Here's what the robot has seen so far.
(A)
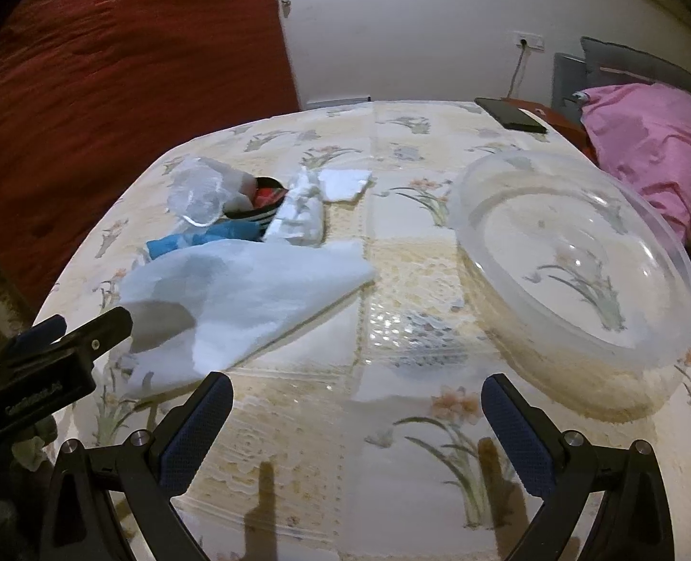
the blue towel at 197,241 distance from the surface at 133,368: 11.0 centimeters.
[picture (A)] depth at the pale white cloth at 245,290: 17.5 centimeters.
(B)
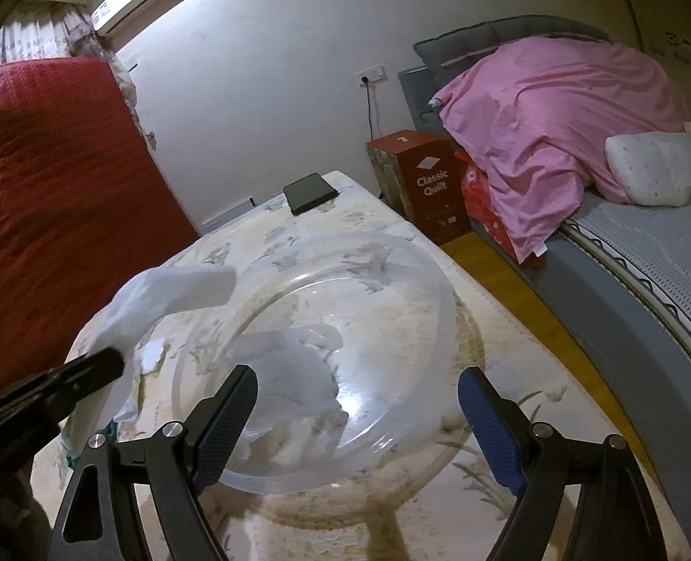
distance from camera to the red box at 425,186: 128.5 centimeters.
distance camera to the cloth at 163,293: 15.6 centimeters.
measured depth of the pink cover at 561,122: 60.5 centimeters.
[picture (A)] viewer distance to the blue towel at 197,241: 19.4 centimeters.
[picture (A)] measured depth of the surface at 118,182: 57.6 centimeters.
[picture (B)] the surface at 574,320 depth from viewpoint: 72.0 centimeters.
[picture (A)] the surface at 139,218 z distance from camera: 33.6 centimeters.
